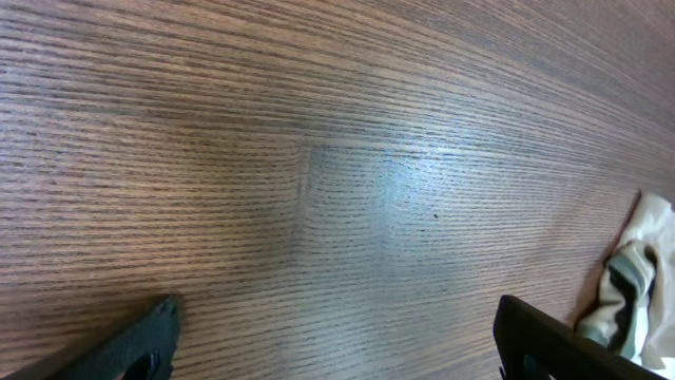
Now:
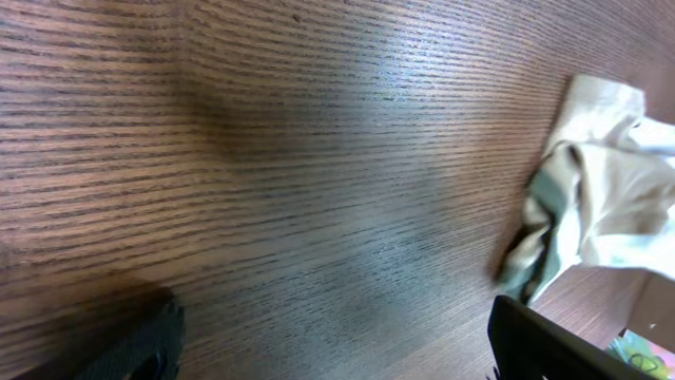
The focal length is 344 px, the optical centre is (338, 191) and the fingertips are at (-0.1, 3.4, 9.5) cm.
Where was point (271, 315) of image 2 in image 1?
out of view
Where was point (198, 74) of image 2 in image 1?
[384, 253]
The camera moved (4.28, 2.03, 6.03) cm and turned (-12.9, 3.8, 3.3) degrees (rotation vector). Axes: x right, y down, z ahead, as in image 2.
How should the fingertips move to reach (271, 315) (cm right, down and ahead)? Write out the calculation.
Same point in image 1: out of view, so can't triangulate
Depth by eye ≈ 11.9 cm
Right of the camera = (x - centre x) · depth / focal length = (271 - 338) · 11.9 / 344 = -2.3 cm
Down from the camera = (y - centre y) · depth / focal length = (315 - 191) · 11.9 / 344 = 4.3 cm
Offset = (right, down, depth) - fingertips = (-2.3, 4.3, 11.9) - (-0.1, 3.4, 9.5) = (-2.2, 0.9, 2.4) cm
Between the fingers? no
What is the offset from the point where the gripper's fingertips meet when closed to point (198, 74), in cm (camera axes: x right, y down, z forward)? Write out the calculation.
Same point in image 1: (384, 253)
Lens distortion: small
Corrected for the turn = (384, 253) rotated by (12.9, -3.8, -3.3) degrees = (362, 173)
Parallax in x = 362 - 198 = 164 px
Pixels from centre = 362 - 338 = 24 px
Depth = (focal length · move right - pixels from centre · move ahead) / parallax = (344 · 4.28 - 24 · 6.03) / 164 = (1472.32 - 144.72) / 164 = 1327.6 / 164 = 8.1 cm
Right of the camera = (x - centre x) · depth / focal length = (198 - 338) · 8.1 / 344 = -3.3 cm
Down from the camera = (y - centre y) · depth / focal length = (74 - 191) · 8.1 / 344 = -2.8 cm
Offset = (right, down, depth) - fingertips = (-3.3, -2.8, 8.1) - (-0.1, 3.4, 9.5) = (-3.2, -6.2, -1.4) cm
Between the fingers? no
